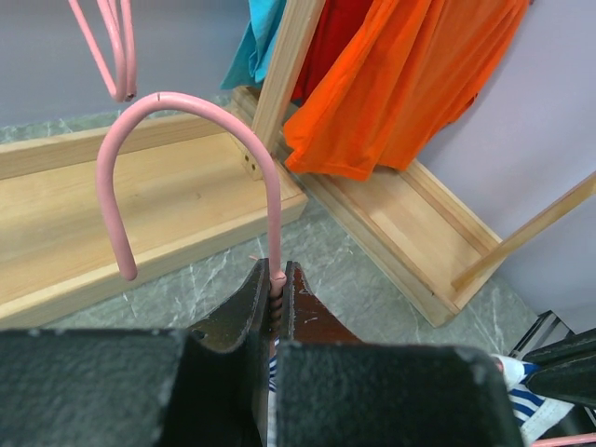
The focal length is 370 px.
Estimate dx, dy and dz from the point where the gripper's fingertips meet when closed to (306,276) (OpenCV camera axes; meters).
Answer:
(0.021, 0.059, 0.408)

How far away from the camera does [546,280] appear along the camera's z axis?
67.2 cm

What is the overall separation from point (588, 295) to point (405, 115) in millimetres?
457

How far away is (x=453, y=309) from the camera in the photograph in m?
0.541

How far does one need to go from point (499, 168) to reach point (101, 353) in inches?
29.99

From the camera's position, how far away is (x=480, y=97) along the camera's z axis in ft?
2.141

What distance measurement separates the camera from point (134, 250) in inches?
19.15

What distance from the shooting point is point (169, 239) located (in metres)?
0.514

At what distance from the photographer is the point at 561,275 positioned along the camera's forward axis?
65.2 centimetres

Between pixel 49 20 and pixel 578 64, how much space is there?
29.76 inches

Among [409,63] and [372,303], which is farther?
[372,303]

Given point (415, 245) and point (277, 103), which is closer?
point (277, 103)

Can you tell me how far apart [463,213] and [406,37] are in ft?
1.393

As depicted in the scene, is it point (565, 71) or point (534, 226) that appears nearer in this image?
point (534, 226)

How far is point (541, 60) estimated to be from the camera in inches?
22.43

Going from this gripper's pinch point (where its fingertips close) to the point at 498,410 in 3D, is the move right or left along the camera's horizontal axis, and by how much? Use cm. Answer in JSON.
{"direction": "right", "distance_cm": 2.3}

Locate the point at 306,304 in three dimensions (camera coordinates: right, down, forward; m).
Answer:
(0.003, 0.020, 0.096)

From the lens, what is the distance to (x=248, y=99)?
684 millimetres

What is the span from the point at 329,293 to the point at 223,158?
0.296m

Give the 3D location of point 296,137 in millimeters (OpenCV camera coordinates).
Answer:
(0, -116, 478)

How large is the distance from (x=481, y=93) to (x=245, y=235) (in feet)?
1.618

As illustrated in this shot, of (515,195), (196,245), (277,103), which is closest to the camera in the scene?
(196,245)

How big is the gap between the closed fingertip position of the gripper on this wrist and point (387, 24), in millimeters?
324

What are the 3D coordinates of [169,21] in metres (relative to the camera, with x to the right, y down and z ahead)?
(-0.205, -0.327, 0.579)

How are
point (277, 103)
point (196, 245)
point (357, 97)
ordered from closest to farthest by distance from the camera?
point (357, 97)
point (196, 245)
point (277, 103)

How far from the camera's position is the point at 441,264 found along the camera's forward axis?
0.658m

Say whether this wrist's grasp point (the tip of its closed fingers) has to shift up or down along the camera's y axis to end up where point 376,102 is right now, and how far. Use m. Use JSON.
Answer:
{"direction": "up", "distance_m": 0.165}
